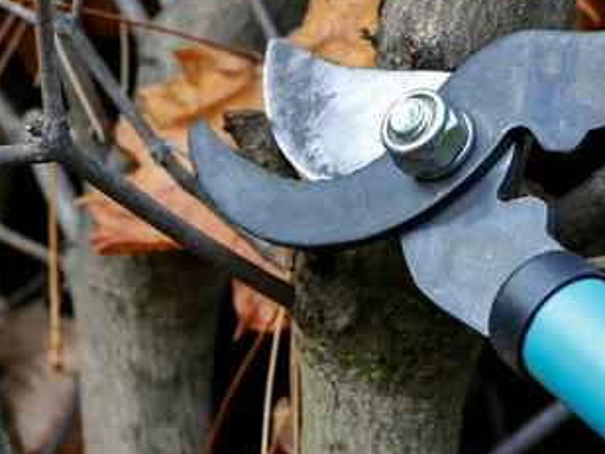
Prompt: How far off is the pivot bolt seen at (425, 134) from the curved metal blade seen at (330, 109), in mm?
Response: 54

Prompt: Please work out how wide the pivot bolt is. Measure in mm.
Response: 24

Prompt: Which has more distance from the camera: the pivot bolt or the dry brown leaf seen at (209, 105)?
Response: dry brown leaf

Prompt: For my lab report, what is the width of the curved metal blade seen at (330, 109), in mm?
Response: 34

